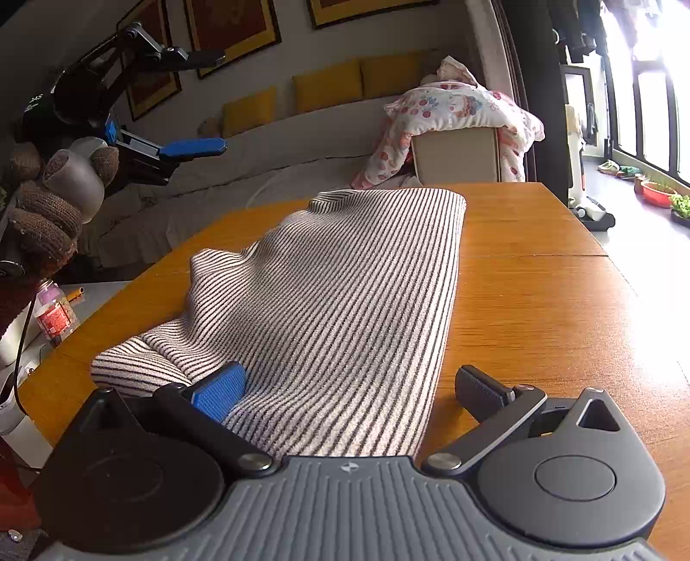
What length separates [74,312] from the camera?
2.341ft

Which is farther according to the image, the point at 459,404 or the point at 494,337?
the point at 494,337

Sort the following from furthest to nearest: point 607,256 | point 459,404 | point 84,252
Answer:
point 84,252 > point 607,256 > point 459,404

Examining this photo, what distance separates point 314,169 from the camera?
1.214m

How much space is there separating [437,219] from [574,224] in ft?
0.582

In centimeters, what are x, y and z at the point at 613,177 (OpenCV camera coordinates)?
(252.5, -109.7, 214.5)

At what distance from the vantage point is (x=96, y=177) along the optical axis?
164 millimetres

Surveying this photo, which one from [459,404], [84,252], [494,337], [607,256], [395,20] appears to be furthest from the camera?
[84,252]

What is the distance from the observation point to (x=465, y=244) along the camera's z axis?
293mm

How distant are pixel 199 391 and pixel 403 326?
104mm

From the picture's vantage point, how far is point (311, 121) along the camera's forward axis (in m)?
1.508

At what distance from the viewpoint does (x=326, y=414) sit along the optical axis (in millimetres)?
114

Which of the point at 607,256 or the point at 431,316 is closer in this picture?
the point at 431,316

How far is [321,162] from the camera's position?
51.71 inches

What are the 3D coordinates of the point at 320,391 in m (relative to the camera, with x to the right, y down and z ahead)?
(-0.013, 0.043, 0.136)

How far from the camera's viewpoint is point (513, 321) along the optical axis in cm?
18.8

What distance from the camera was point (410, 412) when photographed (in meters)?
0.123

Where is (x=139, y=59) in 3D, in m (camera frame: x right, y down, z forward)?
(-0.140, -0.154, 0.135)

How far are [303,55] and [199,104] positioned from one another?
0.858 m

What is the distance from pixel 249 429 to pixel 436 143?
2.758 feet

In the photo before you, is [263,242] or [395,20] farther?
[395,20]

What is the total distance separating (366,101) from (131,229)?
1.451 metres

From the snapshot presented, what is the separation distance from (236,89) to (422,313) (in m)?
2.128
